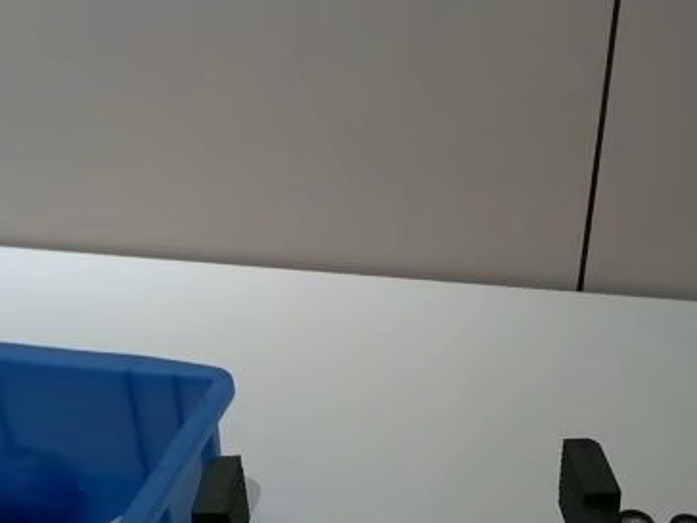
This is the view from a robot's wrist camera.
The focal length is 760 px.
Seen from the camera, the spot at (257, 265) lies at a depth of 61.3 cm.
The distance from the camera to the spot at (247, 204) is 59.3 cm.
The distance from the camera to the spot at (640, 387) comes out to 45.2 cm.
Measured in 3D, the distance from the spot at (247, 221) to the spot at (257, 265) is 3.8 cm.
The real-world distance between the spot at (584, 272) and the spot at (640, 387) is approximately 13.2 cm.
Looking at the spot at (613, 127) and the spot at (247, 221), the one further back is the spot at (247, 221).
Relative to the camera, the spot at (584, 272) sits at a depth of 56.5 cm.
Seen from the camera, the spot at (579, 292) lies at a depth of 57.2 cm.
